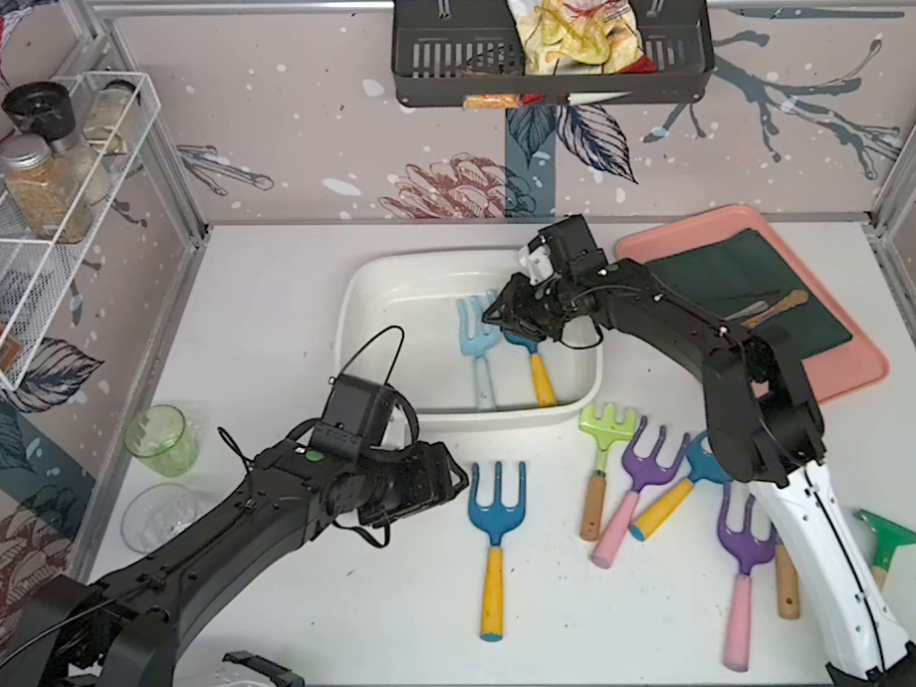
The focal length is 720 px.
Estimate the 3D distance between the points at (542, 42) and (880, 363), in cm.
66.0
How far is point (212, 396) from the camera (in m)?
1.03
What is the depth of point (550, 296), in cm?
94.8
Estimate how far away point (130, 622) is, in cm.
44.5
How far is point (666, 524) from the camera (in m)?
0.89
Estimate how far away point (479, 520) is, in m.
0.90
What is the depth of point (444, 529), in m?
0.90
